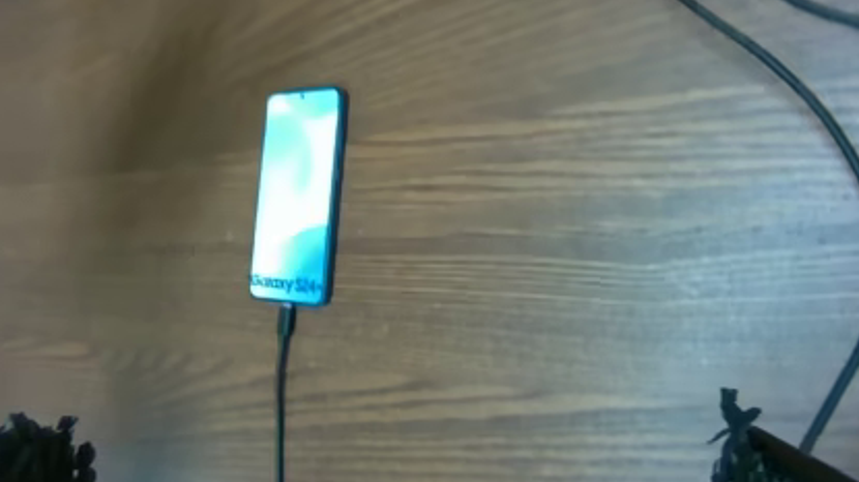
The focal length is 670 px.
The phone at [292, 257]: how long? 15.7 cm
